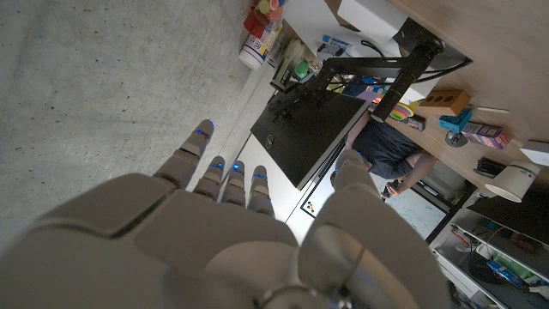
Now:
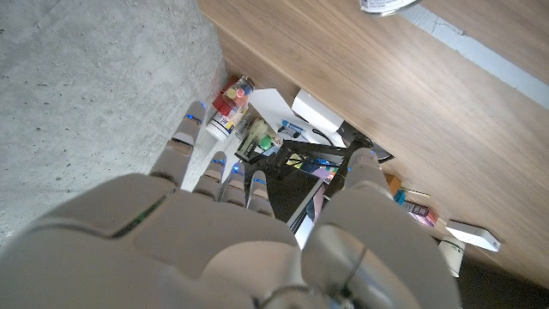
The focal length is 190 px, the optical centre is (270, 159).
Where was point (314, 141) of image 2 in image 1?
[362, 56]
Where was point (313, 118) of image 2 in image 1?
[365, 21]
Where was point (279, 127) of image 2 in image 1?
[318, 46]
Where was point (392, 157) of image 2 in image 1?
[469, 62]
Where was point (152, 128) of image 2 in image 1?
[189, 57]
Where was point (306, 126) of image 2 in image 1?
[353, 38]
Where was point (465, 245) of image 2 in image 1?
[540, 170]
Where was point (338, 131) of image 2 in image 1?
[395, 38]
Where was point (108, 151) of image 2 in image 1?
[156, 83]
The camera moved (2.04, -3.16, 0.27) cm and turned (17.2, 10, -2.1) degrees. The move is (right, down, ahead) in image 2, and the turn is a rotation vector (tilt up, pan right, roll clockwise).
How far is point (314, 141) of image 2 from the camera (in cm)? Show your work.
In image 1: (362, 56)
Lens distortion: small, but non-square pixels can throw off triangulation
Depth by eye ≈ 79.2 cm
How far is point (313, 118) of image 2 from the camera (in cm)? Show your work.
In image 1: (365, 21)
Lens distortion: small, but non-square pixels can throw off triangulation
Depth by eye ≈ 53.3 cm
